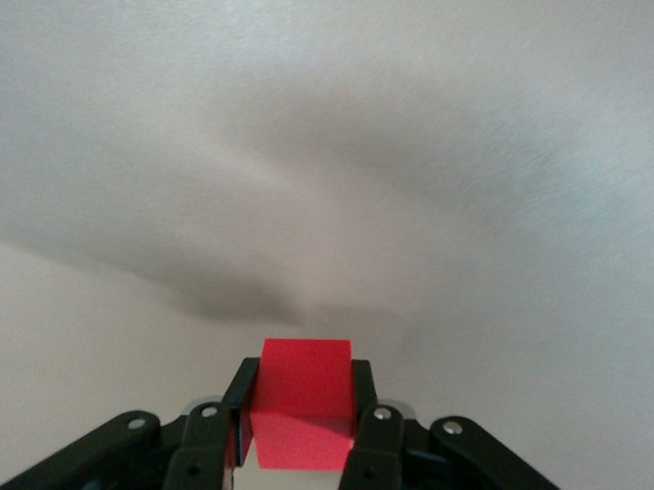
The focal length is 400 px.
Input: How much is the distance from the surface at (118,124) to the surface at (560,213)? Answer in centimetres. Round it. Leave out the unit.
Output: 19
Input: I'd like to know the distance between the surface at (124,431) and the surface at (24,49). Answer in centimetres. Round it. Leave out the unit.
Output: 15
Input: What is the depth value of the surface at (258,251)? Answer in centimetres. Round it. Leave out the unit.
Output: 19
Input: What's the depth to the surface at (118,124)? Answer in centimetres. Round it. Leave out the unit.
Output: 16
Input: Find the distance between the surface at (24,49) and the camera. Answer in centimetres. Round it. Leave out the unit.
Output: 15
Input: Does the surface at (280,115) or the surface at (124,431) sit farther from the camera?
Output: surface at (280,115)
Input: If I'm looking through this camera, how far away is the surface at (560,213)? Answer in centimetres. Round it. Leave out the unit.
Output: 17
